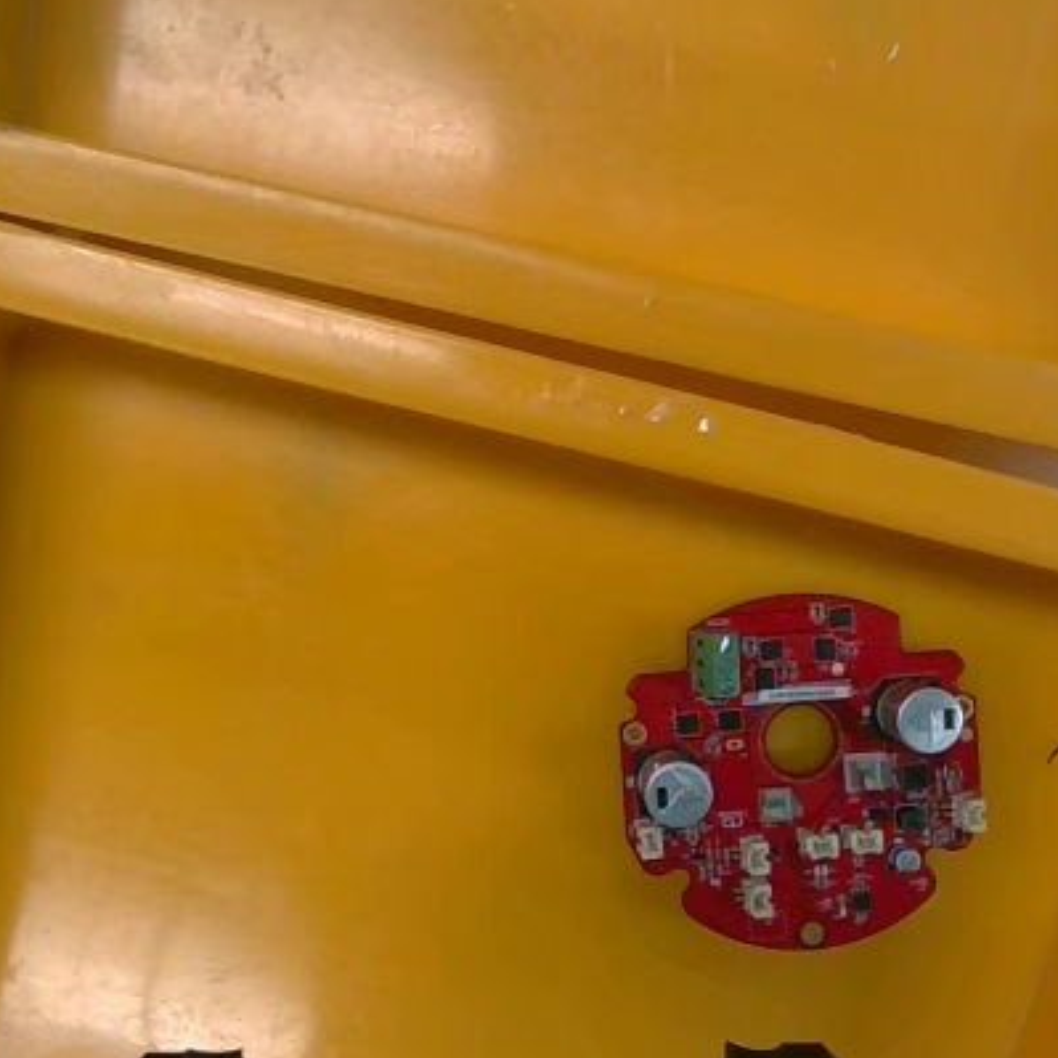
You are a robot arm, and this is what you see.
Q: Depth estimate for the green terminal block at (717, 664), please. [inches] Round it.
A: 10in
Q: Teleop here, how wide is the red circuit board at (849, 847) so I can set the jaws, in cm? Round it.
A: 9cm
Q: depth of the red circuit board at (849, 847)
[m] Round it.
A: 0.26m
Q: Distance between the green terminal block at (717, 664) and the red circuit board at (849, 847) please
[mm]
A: 60mm
